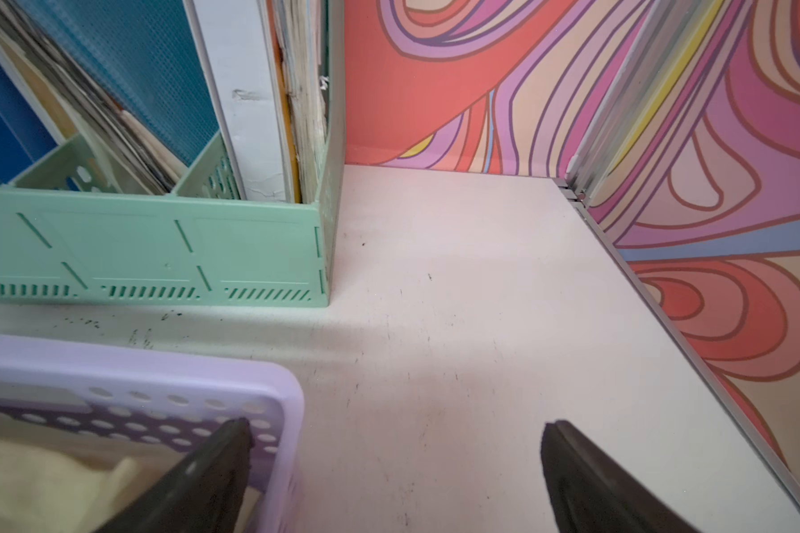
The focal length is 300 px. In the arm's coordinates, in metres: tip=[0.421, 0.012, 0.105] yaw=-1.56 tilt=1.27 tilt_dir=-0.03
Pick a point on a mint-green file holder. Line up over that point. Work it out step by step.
Mint-green file holder: pixel (173, 260)
Spot straight below the gripper: (383, 505)
Gap right in the picture ≈ -0.151 m
Gap up in the picture ≈ 0.113 m
Picture right, in the arm's axes = (cos(yaw), sin(yaw)) = (cos(-1.56), sin(-1.56)) = (0.011, -1.000)
Picture up, in the arm's axes = (-sin(yaw), cos(yaw)) = (1.000, 0.011)
Move = gap right · picture right + gap up · picture up = -0.151 · (0.011, -1.000) + 0.113 · (1.000, 0.011) = (0.111, 0.152) m
Target = tip + move = (0.421, 0.012) + (0.111, 0.152) = (0.532, 0.164) m
Distance to move = √(0.111² + 0.152²) = 0.188 m
Lined up to begin with (within 0.02 m)? 0.188 ≥ 0.02, so no
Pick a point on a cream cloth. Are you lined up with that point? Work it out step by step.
Cream cloth: pixel (49, 482)
Spot straight below the gripper: (383, 505)
Gap right in the picture ≈ -0.107 m
Gap up in the picture ≈ -0.012 m, after correcting for the viewing angle (in raw pixels, the point is above the landing spot)
Picture right, in the arm's axes = (cos(yaw), sin(yaw)) = (cos(-1.56), sin(-1.56)) = (0.011, -1.000)
Picture up, in the arm's axes = (-sin(yaw), cos(yaw)) = (1.000, 0.011)
Move = gap right · picture right + gap up · picture up = -0.107 · (0.011, -1.000) + (-0.012) · (1.000, 0.011) = (-0.013, 0.107) m
Target = tip + move = (0.421, 0.012) + (-0.013, 0.107) = (0.408, 0.119) m
Distance to move = √((-0.013)² + 0.107²) = 0.108 m
Lined up (within 0.02 m)? 0.108 ≥ 0.02, so no
